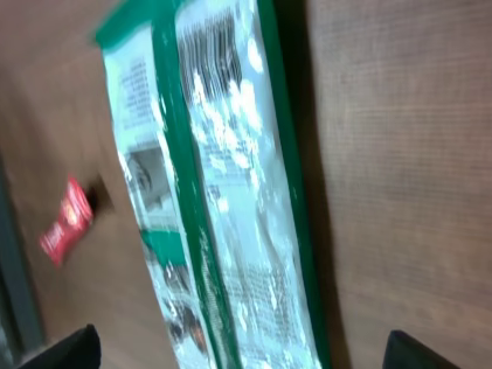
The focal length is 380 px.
The green packet near (x=192, y=54) is at a depth of 16.5 centimetres.
The end effector points straight at the green packet near (x=192, y=54) after shifting 2.2 centimetres left and 6.4 centimetres up.
Seen from the wrist camera, the red-and-white packet near (x=70, y=227) is offset from the fingertips by 15.0 centimetres left.
